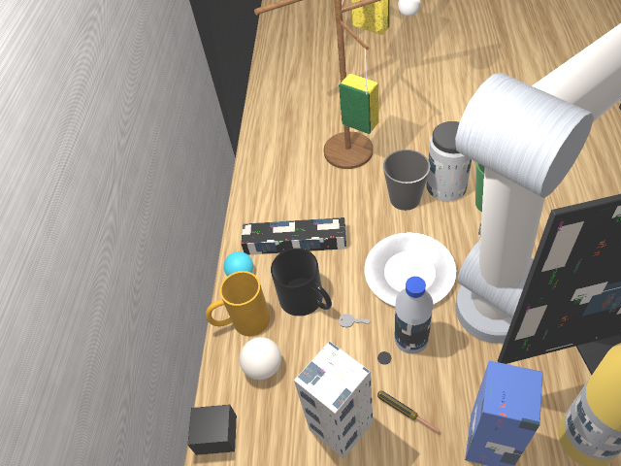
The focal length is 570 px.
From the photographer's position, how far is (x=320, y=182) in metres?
1.226

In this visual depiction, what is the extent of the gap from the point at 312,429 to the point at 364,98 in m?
0.570

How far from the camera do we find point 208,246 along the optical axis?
1913 millimetres

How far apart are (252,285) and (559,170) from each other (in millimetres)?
572

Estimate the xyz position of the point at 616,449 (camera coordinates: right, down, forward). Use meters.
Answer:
(0.416, 0.295, 0.756)

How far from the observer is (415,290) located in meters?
0.840

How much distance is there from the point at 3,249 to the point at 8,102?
0.222 meters

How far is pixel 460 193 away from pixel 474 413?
477 mm

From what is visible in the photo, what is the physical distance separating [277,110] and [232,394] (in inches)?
27.81

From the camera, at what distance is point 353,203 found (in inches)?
46.49

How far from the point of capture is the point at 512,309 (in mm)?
860

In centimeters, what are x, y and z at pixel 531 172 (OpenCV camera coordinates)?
(22.2, -6.1, 56.6)

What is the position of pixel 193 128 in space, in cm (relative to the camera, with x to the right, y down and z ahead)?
(-36.0, -32.2, 179.7)

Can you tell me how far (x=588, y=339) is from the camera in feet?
2.676

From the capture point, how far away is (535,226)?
72.1cm

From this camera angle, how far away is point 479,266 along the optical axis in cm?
87.9

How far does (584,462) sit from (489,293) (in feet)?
0.911

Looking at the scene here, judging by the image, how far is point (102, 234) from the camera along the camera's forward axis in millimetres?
1177
